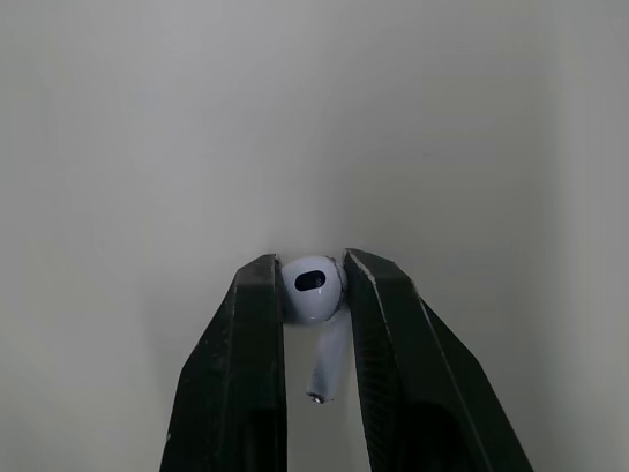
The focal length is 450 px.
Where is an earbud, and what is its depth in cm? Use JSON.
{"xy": [314, 278], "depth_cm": 9.6}
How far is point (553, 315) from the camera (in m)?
0.102
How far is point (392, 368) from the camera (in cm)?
6.6
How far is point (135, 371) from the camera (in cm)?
11.1
